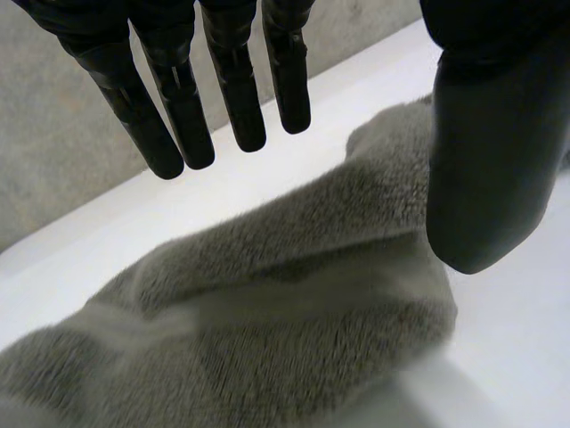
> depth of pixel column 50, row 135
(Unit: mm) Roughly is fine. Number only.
547
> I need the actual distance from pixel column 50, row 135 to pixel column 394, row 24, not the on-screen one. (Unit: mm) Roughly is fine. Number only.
660
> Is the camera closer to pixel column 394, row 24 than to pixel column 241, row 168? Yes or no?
No.
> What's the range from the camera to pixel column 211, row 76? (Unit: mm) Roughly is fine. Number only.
603
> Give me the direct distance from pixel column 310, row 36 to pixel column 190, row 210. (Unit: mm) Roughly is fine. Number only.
443
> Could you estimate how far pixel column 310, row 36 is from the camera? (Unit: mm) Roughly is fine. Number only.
643
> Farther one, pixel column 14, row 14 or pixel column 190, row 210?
pixel column 14, row 14
